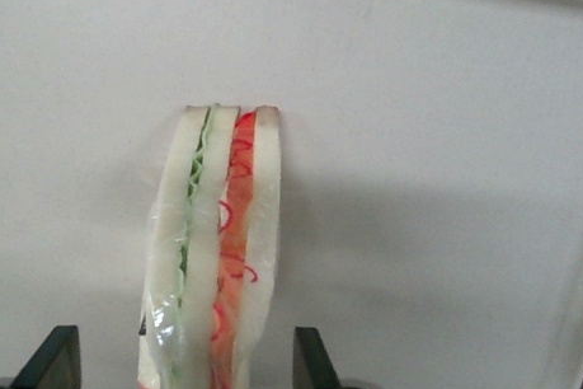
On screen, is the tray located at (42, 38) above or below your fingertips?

above

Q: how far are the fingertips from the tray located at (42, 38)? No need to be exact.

16 cm

